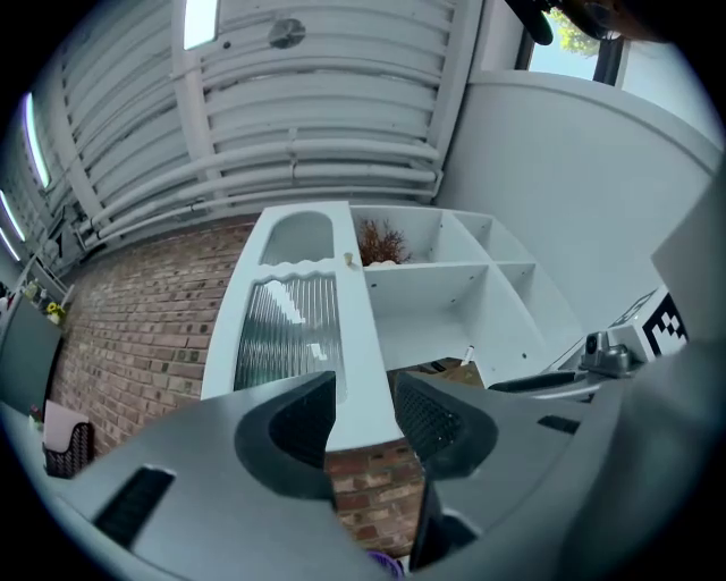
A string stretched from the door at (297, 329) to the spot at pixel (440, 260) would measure 63.7 cm.
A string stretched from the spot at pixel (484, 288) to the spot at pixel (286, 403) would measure 57.7 cm.
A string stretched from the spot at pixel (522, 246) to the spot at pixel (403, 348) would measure 64.1 cm.
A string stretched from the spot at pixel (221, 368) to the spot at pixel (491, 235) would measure 104.1 cm.
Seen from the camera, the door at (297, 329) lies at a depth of 27.5 cm.
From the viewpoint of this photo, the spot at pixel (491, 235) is 69.9 cm away.
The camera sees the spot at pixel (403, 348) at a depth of 52.1 cm.
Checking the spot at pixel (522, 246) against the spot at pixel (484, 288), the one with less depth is the spot at pixel (484, 288).
